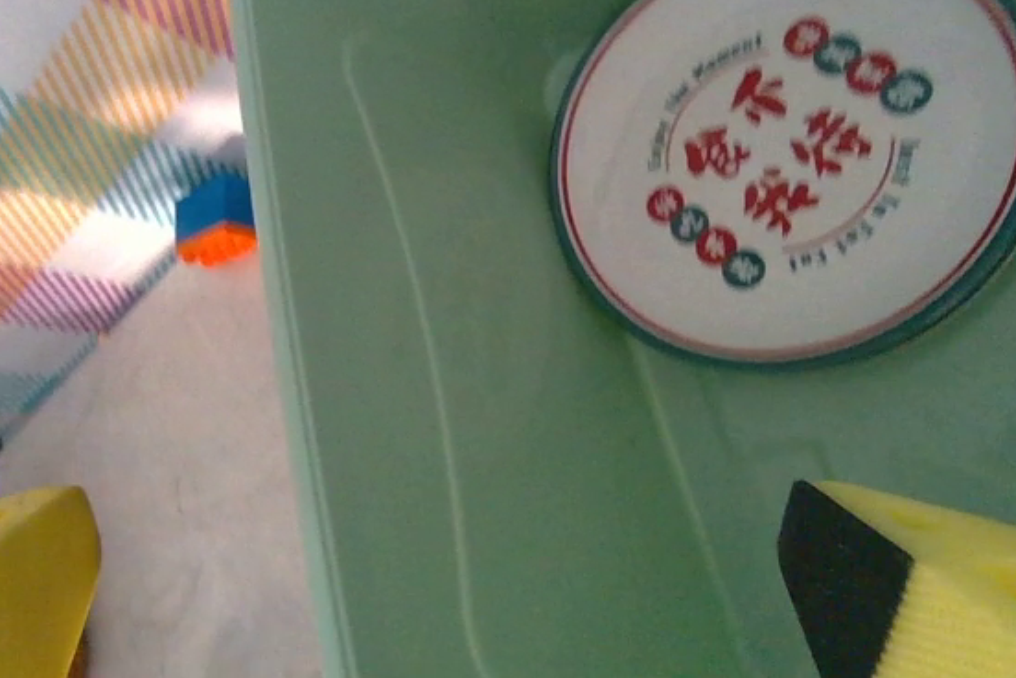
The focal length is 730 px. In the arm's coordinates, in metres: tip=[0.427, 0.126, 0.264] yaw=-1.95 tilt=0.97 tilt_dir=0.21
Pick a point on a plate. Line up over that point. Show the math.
Plate: pixel (790, 137)
Where the gripper would land: (834, 483)
Error right in the picture ≈ 0.006 m, after correcting for the viewing angle (in raw pixels, the point is left of the landing spot)
Error up in the picture ≈ 0.135 m
Picture right, in the arm's axes = (cos(yaw), sin(yaw)) = (cos(-1.95), sin(-1.95)) = (-0.370, -0.929)
Picture up, in the arm's axes = (-sin(yaw), cos(yaw)) = (0.929, -0.370)
Move = error right · picture right + error up · picture up = 0.006 · (-0.370, -0.929) + 0.135 · (0.929, -0.370) = (0.123, -0.056) m
Target = tip + move = (0.427, 0.126) + (0.123, -0.056) = (0.550, 0.070) m
Length of the move = √(0.123² + (-0.056)²) = 0.135 m
Lined up already (within 0.02 m)? 0.135 ≥ 0.02, so no
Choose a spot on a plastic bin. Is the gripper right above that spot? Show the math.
Plastic bin: pixel (543, 496)
Where the gripper would land: (834, 483)
Error right in the picture ≈ -0.074 m
Error up in the picture ≈ -0.001 m
Picture right, in the arm's axes = (cos(yaw), sin(yaw)) = (cos(-1.95), sin(-1.95)) = (-0.370, -0.929)
Picture up, in the arm's axes = (-sin(yaw), cos(yaw)) = (0.929, -0.370)
Move = error right · picture right + error up · picture up = -0.074 · (-0.370, -0.929) + (-0.001) · (0.929, -0.370) = (0.026, 0.069) m
Target = tip + move = (0.427, 0.126) + (0.026, 0.069) = (0.453, 0.195) m
Length of the move = √(0.026² + 0.069²) = 0.074 m
Lined up (within 0.02 m)? 0.074 ≥ 0.02, so no
